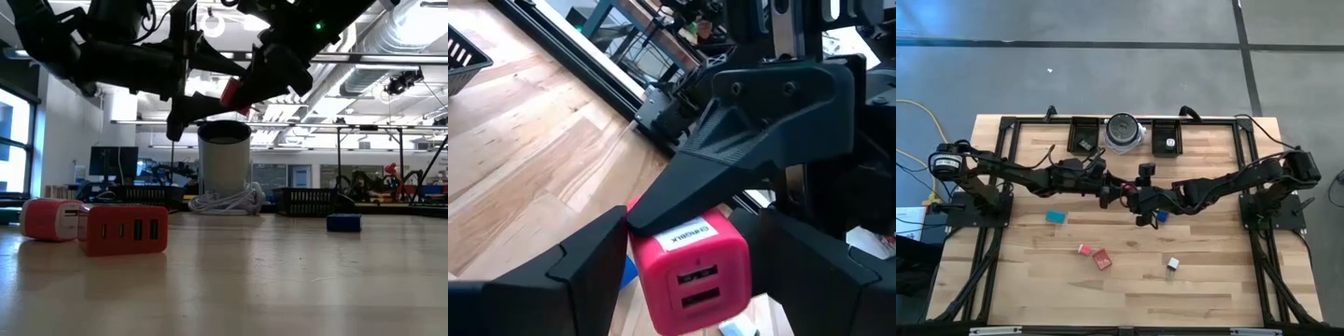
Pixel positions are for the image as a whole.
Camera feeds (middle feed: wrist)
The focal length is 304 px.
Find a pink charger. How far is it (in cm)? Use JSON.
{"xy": [690, 271], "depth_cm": 8.6}
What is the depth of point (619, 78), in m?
0.599
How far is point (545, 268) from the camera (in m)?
0.063
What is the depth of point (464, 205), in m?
0.237
